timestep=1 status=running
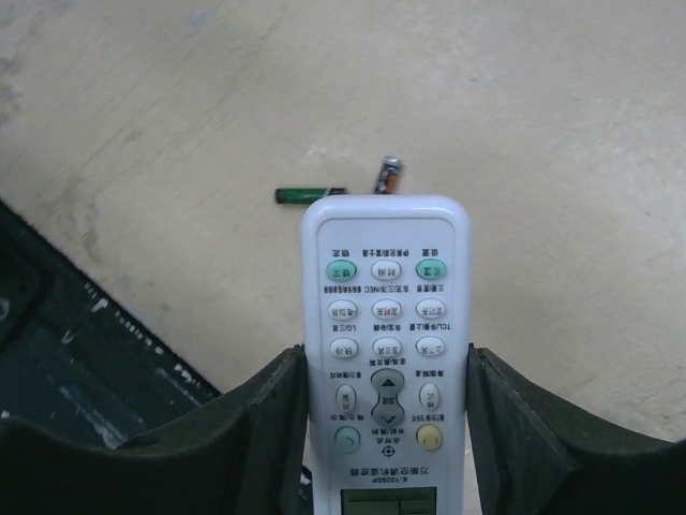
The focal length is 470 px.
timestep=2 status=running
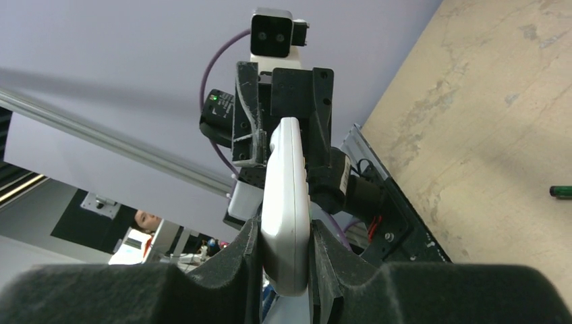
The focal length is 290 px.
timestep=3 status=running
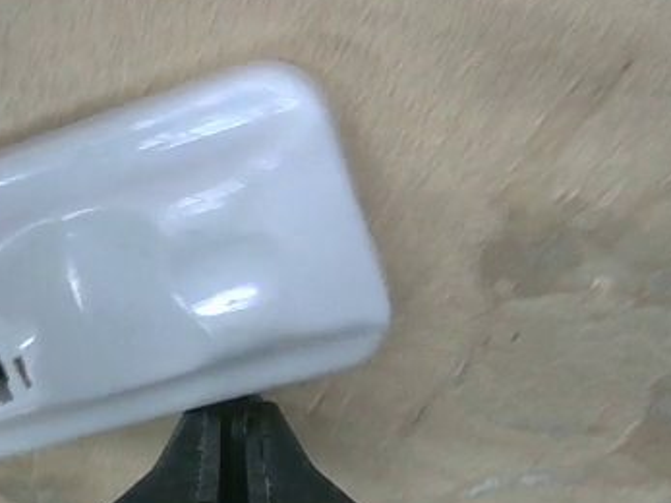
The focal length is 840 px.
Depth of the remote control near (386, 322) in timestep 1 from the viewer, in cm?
Roughly 13.1cm from the viewpoint.
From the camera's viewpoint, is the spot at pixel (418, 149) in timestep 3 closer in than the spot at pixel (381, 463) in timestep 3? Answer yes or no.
yes
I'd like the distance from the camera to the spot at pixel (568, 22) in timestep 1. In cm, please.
I'd say 24.2cm.
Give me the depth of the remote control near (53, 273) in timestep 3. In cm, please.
12.7cm from the camera.
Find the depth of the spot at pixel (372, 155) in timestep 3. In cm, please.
Its depth is about 13.5cm.
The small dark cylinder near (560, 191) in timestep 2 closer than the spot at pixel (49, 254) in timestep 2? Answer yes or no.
yes
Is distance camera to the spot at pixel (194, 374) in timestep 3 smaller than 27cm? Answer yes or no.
yes
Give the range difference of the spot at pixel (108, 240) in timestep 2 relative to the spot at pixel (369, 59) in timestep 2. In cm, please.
Roughly 44.8cm farther from the camera.
